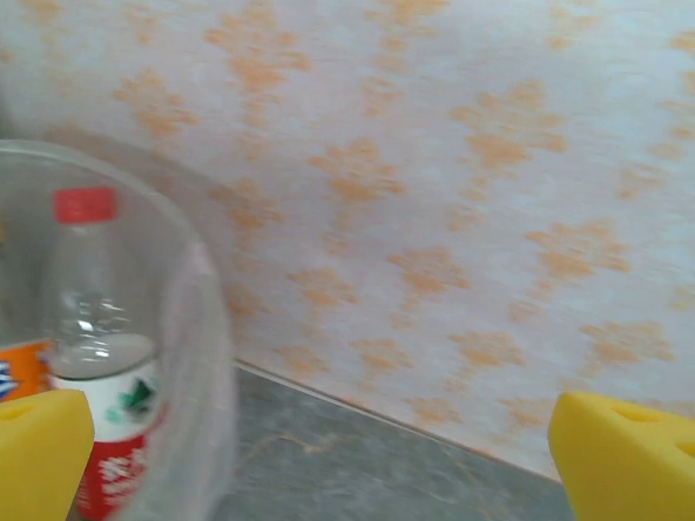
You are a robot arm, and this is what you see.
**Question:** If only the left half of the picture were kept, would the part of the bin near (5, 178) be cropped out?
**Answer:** No

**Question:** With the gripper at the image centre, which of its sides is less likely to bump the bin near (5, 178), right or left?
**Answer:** Right

